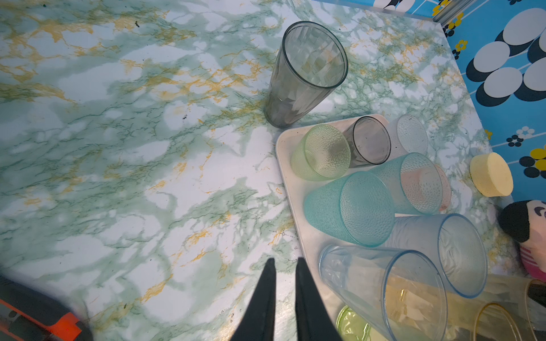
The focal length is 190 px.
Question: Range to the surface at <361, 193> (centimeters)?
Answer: Depth: 22.0 cm.

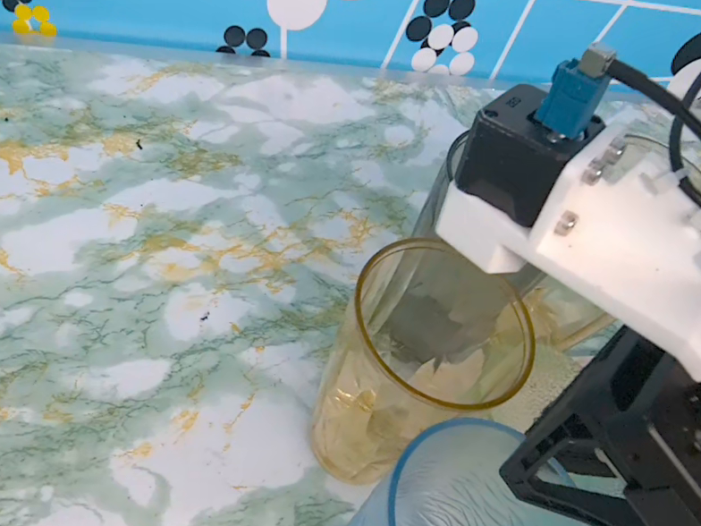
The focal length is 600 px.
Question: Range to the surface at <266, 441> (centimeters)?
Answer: Depth: 36.5 cm.

